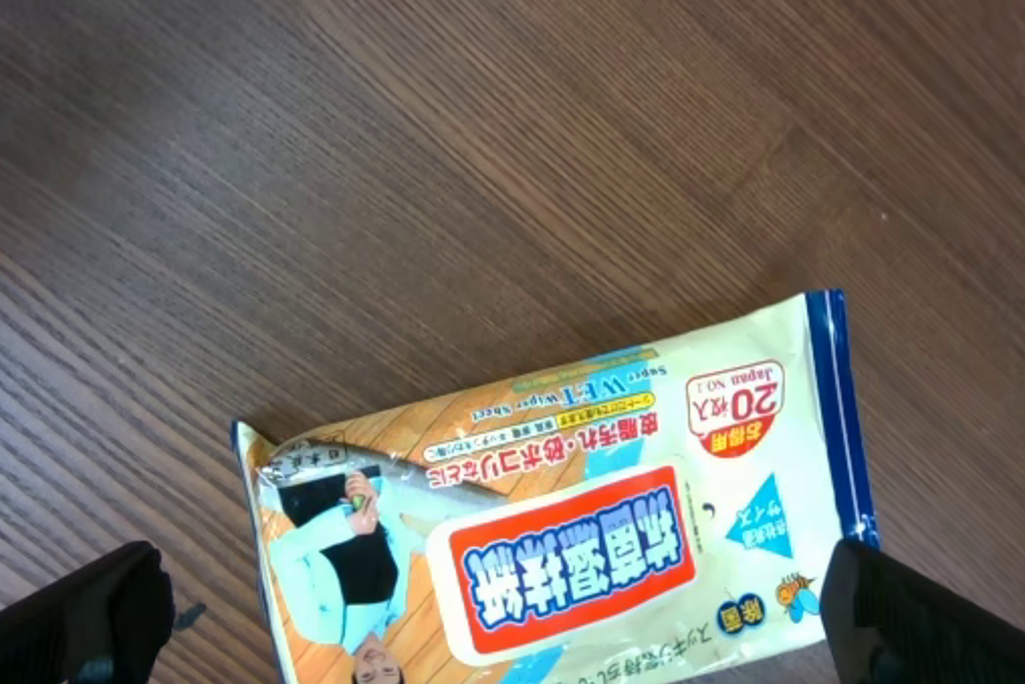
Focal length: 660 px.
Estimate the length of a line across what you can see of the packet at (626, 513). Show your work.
Real span ≈ 22.4 cm
Opposite edges: (263, 596), (861, 461)
Apparent span = √((861 - 263)² + (596 - 461)²) = 613 px
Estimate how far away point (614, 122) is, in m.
0.24
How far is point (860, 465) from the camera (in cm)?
25.4
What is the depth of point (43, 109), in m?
0.21
